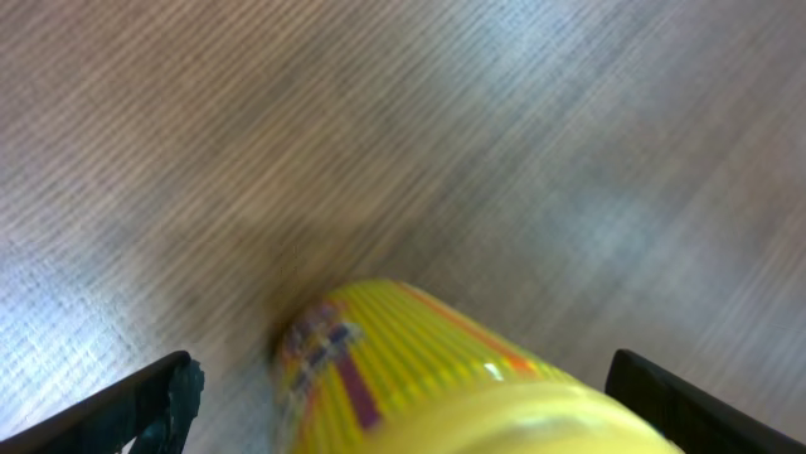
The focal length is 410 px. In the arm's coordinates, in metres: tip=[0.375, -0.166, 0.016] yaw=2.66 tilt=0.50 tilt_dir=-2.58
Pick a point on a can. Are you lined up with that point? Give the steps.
Can: pixel (401, 380)
Spot straight below the gripper: (373, 334)
Offset right in the picture ≈ -0.010 m, ignoring height (the point only appears right of the landing spot because of the viewpoint)
Offset up in the picture ≈ 0.014 m, ignoring height (the point only appears below the landing spot because of the viewpoint)
Picture right, in the arm's axes = (cos(yaw), sin(yaw)) = (cos(2.66), sin(2.66)) = (-0.886, 0.463)
Picture up, in the arm's axes = (-sin(yaw), cos(yaw)) = (-0.463, -0.886)
Move = offset right × picture right + offset up × picture up = -0.010 × (-0.886, 0.463) + 0.014 × (-0.463, -0.886) = (0.002, -0.017) m
Target = tip + move = (0.375, -0.166) + (0.002, -0.017) = (0.377, -0.183) m
Distance to move = √(0.002² + (-0.017)²) = 0.017 m
Lined up (within 0.02 m)? 0.017 < 0.02, so yes
